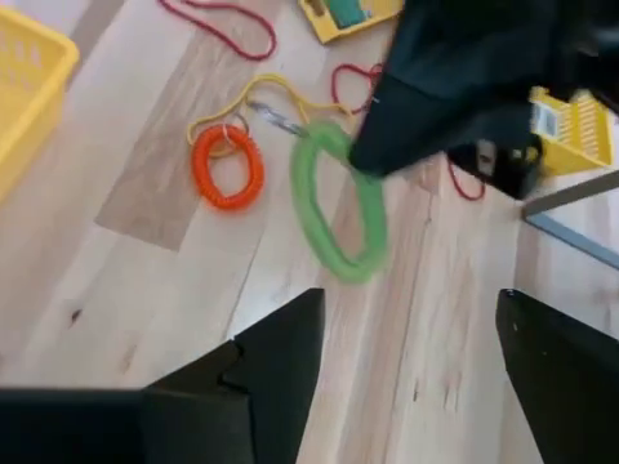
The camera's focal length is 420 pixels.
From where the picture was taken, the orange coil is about 27cm away.
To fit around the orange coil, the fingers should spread 4cm.
